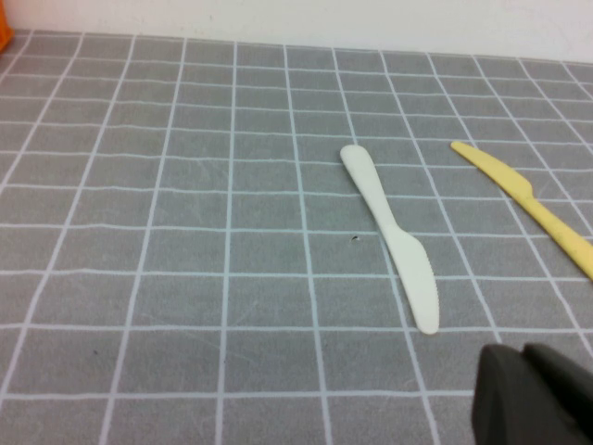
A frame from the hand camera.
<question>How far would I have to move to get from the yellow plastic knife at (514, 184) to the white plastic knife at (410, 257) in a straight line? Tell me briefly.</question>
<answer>Approximately 0.121 m.</answer>
